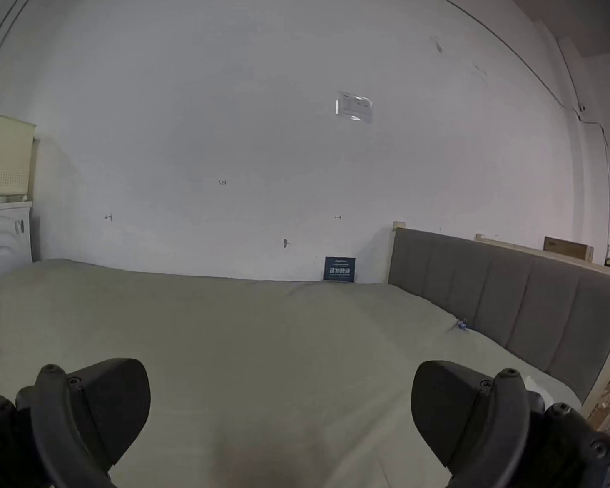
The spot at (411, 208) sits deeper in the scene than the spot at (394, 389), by 92.0cm.
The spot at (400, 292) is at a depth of 102.3cm.
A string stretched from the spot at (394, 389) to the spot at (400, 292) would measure 66.1cm.
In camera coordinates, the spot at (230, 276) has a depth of 114.9cm.
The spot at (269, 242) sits 117.5cm from the camera.
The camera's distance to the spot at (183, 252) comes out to 107.6cm.
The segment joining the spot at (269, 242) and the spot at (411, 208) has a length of 86.6cm.
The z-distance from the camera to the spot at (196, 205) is 106.3cm.
